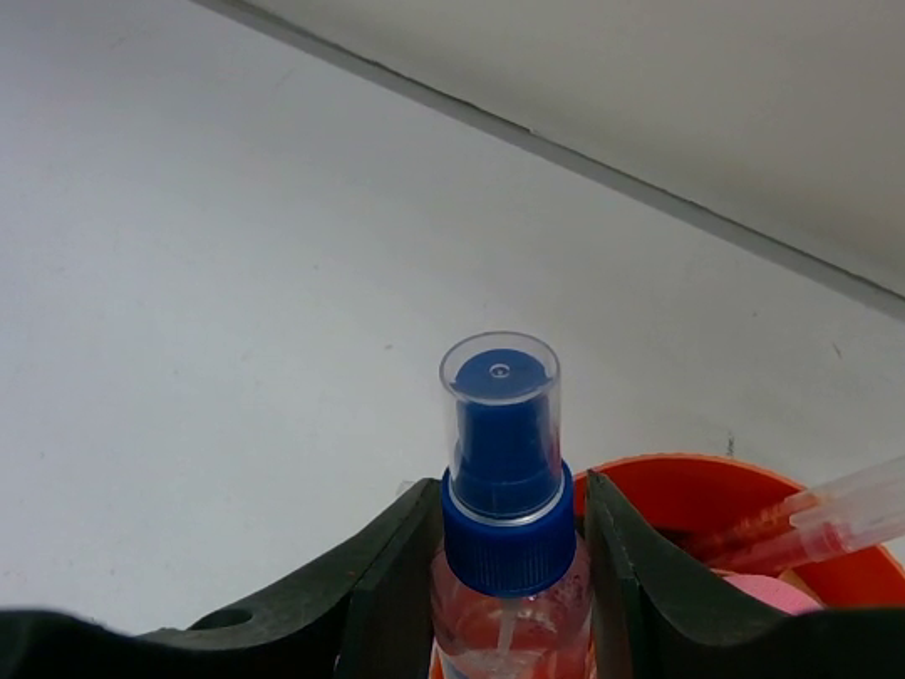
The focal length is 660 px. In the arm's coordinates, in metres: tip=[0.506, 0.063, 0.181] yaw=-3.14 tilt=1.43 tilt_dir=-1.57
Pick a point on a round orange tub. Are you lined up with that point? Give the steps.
Round orange tub: at (682, 493)
Spot straight below the gripper: (516, 492)
Gap right in the image ≈ 0.051 m
Gap up in the image ≈ 0.027 m
Image right, in the arm's axes = (cos(yaw), sin(yaw)) = (cos(-3.14), sin(-3.14)) = (-1.000, -0.002)
Image up, in the arm's axes = (-sin(yaw), cos(yaw)) = (0.002, -1.000)
Move = gap right × image right + gap up × image up = 0.051 × (-1.000, -0.002) + 0.027 × (0.002, -1.000) = (-0.051, -0.027) m
New position = tip + move = (0.506, 0.063) + (-0.051, -0.027) = (0.455, 0.036) m
Length of the move = √((-0.051)² + (-0.027)²) = 0.058 m
Lined up (within 0.02 m)? 0.058 ≥ 0.02, so no
